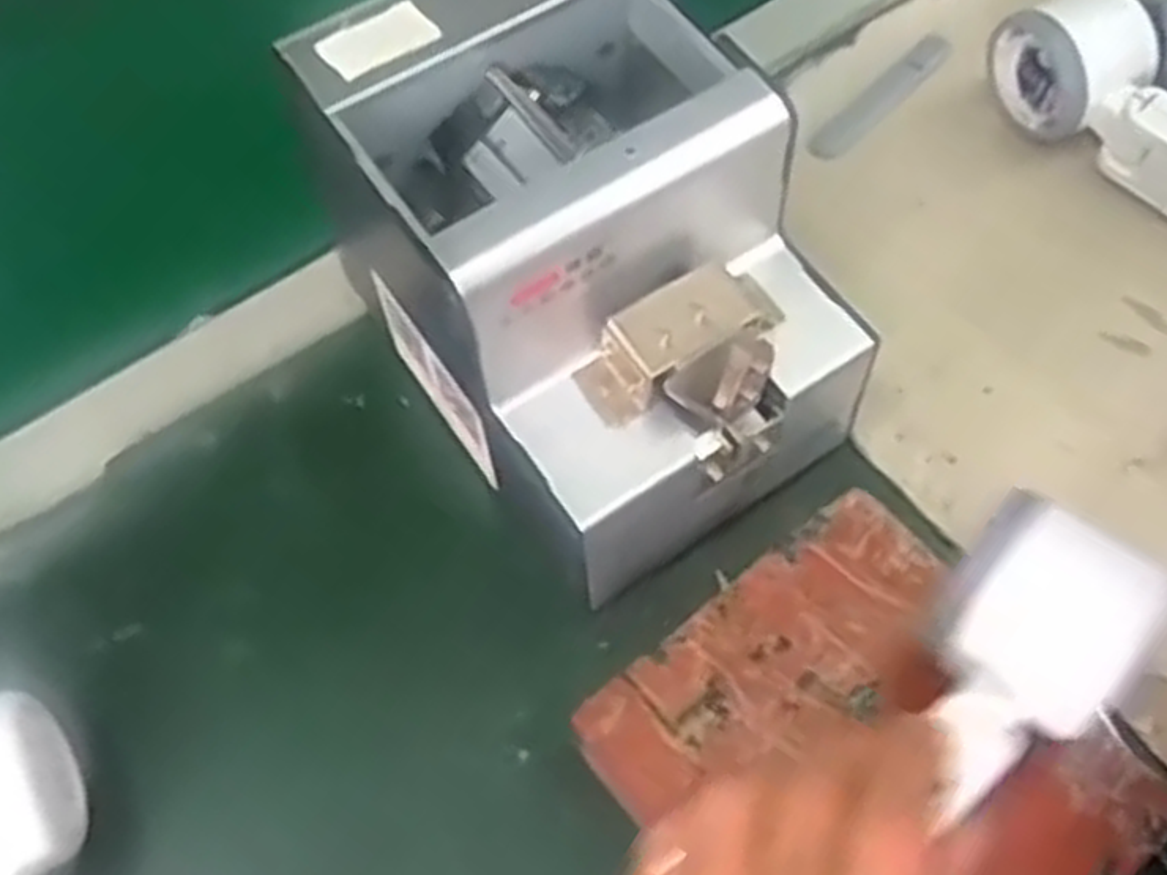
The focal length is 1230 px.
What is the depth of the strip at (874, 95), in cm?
57.9
